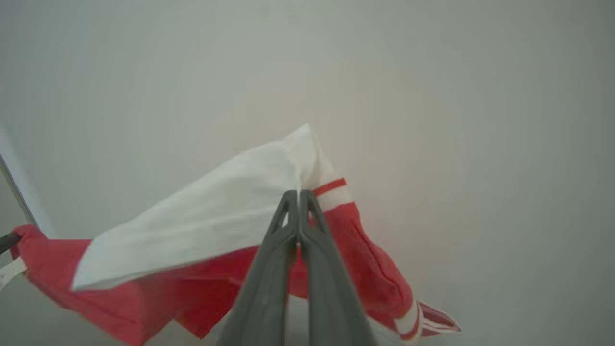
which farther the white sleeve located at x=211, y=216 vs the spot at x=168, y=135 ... the spot at x=168, y=135
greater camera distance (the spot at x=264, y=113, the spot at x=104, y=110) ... the spot at x=104, y=110
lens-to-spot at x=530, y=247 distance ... 0.257 m
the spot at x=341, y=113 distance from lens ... 0.316 m
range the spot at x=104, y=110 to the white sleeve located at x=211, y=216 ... 0.497 m
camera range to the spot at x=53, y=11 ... 0.401 m
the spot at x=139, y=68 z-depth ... 0.413 m
